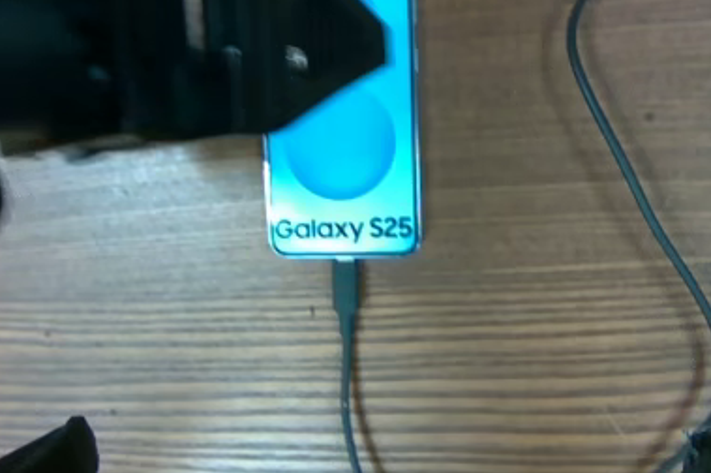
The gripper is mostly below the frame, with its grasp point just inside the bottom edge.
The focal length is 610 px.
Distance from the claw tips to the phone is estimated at 18.9 centimeters.
